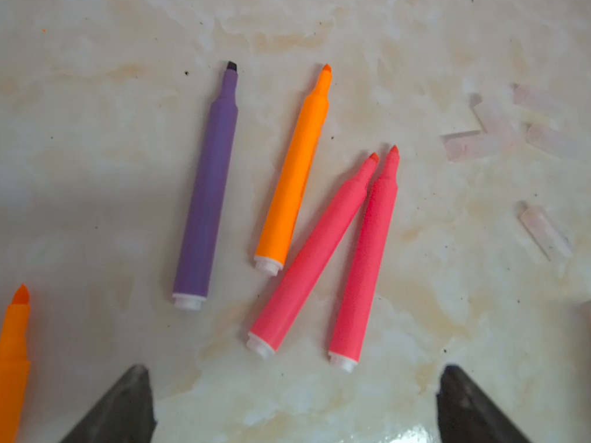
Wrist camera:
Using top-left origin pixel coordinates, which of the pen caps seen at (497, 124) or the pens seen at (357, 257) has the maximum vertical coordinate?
The pens
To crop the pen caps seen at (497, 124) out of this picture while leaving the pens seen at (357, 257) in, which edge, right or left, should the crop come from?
Right
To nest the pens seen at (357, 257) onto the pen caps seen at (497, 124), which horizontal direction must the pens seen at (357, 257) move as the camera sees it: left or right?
Right
